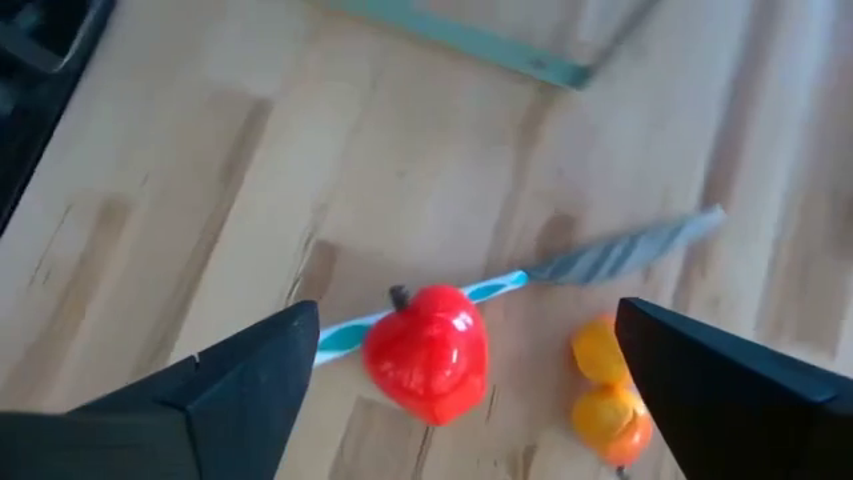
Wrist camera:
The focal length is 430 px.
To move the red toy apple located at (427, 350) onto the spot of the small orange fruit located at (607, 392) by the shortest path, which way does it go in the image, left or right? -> Right
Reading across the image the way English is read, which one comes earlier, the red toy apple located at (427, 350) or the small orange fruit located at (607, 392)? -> The red toy apple
